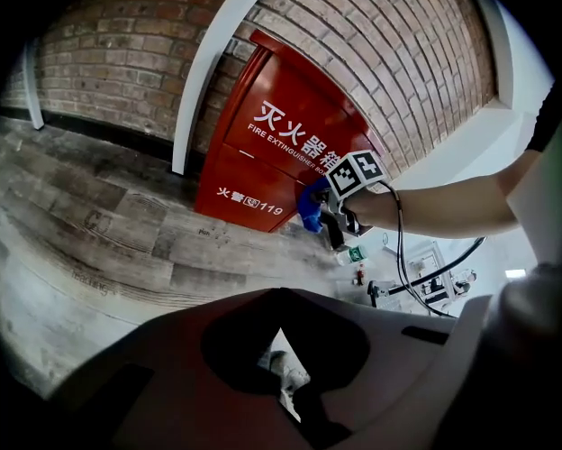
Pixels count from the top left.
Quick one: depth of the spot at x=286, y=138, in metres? 0.261 metres.
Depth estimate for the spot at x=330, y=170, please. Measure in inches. 9.7 inches.
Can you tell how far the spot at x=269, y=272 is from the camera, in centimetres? 54.5 centimetres.
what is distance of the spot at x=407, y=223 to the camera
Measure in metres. 0.175 metres.
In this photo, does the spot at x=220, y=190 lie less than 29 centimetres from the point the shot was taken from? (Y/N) N.
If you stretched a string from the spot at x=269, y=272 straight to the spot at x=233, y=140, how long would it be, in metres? 0.479 metres.
